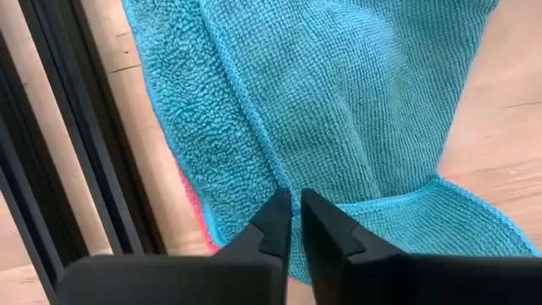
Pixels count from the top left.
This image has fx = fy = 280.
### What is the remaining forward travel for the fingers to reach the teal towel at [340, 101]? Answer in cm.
Around 2.5 centimeters to go.

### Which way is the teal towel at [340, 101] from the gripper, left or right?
Pretty sure it's right.

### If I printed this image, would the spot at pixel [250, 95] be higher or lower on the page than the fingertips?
In the image, the spot at pixel [250, 95] appears higher than the fingertips.

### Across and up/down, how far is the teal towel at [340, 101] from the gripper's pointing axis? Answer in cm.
Move 1.9 centimeters right and 3.6 centimeters up.

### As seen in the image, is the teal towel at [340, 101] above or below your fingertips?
In the image, the teal towel at [340, 101] is above the fingertips.

